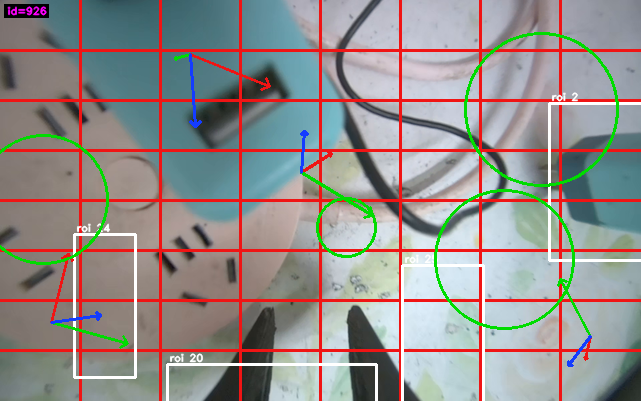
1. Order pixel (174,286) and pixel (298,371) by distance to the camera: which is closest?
Pixel (174,286).
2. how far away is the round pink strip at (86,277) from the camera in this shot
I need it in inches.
2.5 inches.
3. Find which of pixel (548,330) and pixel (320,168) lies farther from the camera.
Pixel (548,330).
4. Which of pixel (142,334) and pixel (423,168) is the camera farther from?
Pixel (423,168).
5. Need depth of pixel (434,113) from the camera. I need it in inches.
4.8 inches.
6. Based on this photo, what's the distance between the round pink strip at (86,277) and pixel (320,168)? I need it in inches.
3.4 inches.
